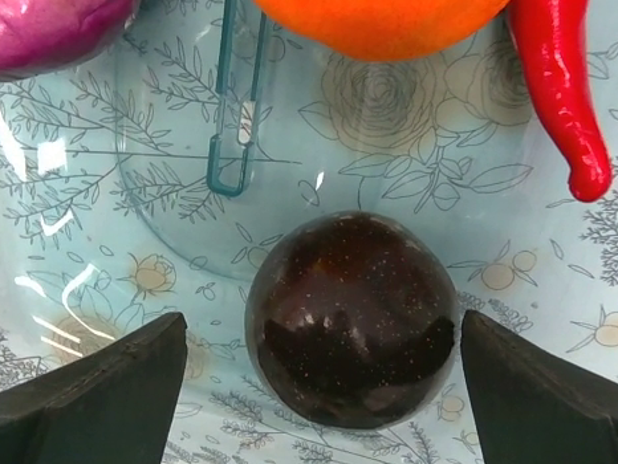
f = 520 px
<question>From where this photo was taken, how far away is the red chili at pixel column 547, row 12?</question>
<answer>12.8cm</answer>
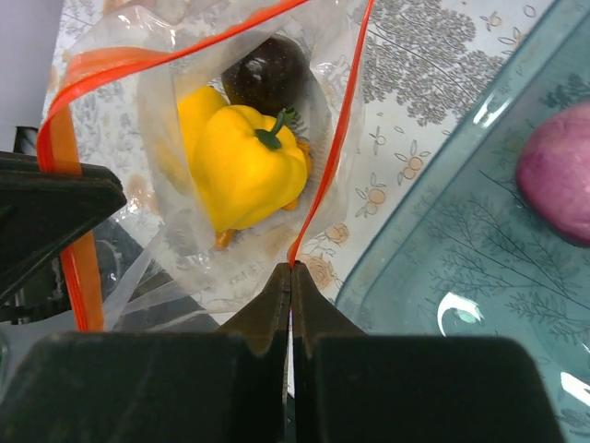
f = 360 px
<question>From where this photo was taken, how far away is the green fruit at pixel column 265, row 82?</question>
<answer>26.2cm</answer>
